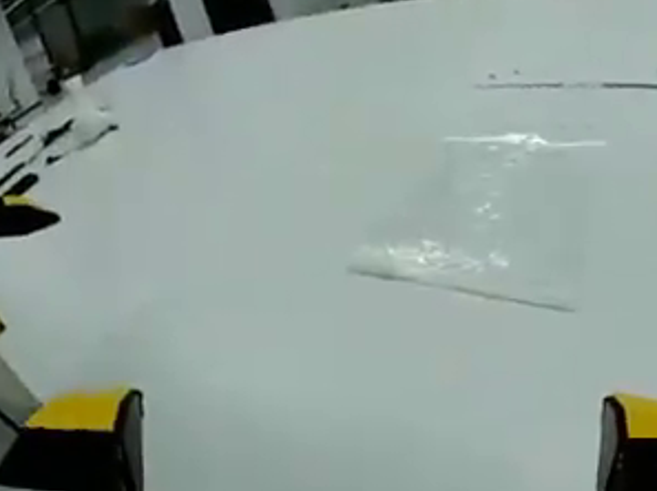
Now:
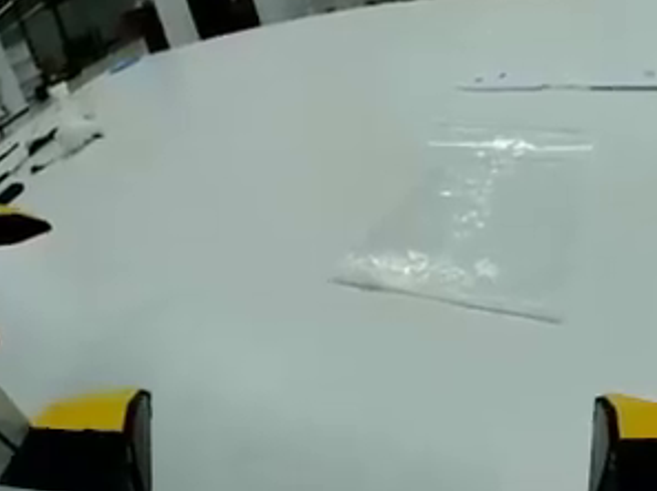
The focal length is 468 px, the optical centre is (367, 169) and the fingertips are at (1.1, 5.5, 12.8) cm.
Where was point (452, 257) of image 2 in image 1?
[465, 248]
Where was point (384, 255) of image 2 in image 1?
[399, 245]
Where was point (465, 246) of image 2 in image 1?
[479, 237]
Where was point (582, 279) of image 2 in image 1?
[593, 271]
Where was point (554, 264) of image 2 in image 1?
[565, 254]
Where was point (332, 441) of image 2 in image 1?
[343, 427]
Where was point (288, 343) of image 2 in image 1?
[300, 331]
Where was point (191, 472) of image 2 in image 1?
[200, 457]
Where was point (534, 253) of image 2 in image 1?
[546, 244]
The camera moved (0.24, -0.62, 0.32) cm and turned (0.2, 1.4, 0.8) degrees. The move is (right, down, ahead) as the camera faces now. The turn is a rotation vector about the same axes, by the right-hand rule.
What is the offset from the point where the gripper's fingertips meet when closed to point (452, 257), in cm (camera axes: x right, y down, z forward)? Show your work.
In image 1: (465, 248)
Lens distortion: small
Corrected for the turn = (465, 248) rotated by (-0.2, -1.4, -0.8) degrees = (454, 248)
Disparity in y = 248 - 257 = -9 px, too small to triangulate
Estimated depth ≈ 34.4 cm
Right of the camera ≈ 6.4 cm
Down from the camera ≈ 6.7 cm
From the fingertips = (right, down, depth) - fingertips = (6.4, 6.7, 34.4) - (1.1, 5.5, 12.8) = (5.3, 1.2, 21.6) cm
Between the fingers? no
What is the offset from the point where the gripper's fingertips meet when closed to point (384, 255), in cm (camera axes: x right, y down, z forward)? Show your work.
In image 1: (399, 245)
Lens distortion: small
Corrected for the turn = (399, 245) rotated by (-0.2, -1.4, -0.8) degrees = (389, 246)
Disparity in y = 246 - 255 = -9 px, too small to triangulate
Estimated depth ≈ 36.4 cm
Right of the camera ≈ 1.3 cm
Down from the camera ≈ 6.9 cm
From the fingertips = (right, down, depth) - fingertips = (1.3, 6.9, 36.4) - (1.1, 5.5, 12.8) = (0.2, 1.4, 23.6) cm
Between the fingers? no
